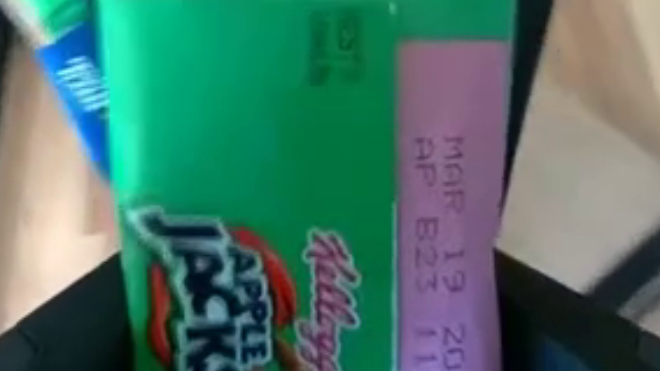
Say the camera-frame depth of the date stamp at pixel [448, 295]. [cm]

Around 7.8cm.

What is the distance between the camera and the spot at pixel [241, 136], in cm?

Around 7.5cm.

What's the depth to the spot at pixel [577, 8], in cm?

Around 47.6cm.

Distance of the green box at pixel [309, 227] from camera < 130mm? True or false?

True.

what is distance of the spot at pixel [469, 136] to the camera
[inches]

Around 3.0in.

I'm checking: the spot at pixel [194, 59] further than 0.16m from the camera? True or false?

False.

